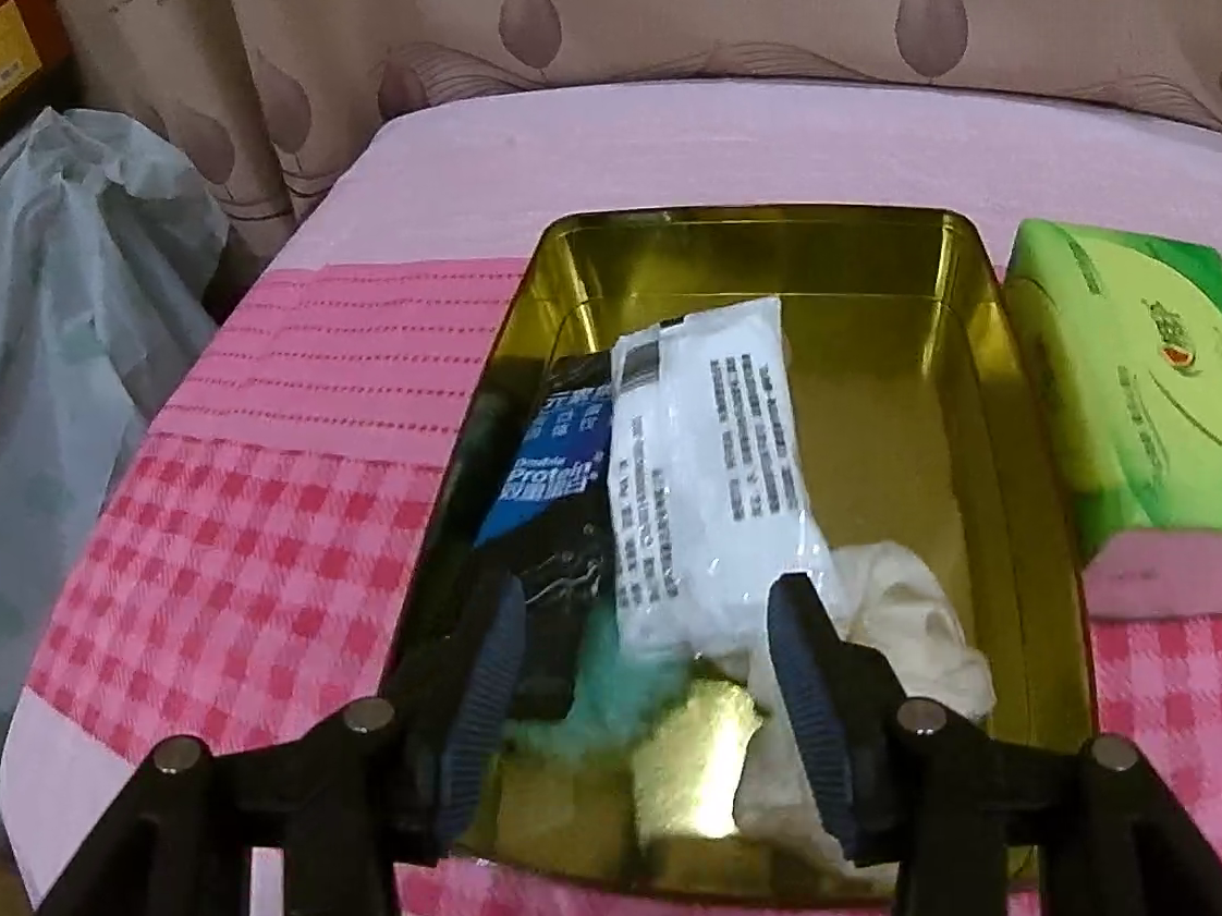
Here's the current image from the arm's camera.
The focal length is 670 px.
Question: From where this photo was taken, how far away is the gold tin?
Answer: About 6.9 inches.

Question: From the camera's point of view, which is nearer: the green tissue pack or the blue packet near x=560, y=468?
Answer: The green tissue pack.

Question: Depth of the cream cloth from the viewer?
Answer: About 6.3 inches.

Question: Measure the width of the white plastic packet near x=710, y=474 from the image.
Answer: About 2.1 inches.

Question: Find the distance between the white plastic packet near x=710, y=474 and the camera.
Answer: About 6.9 inches.

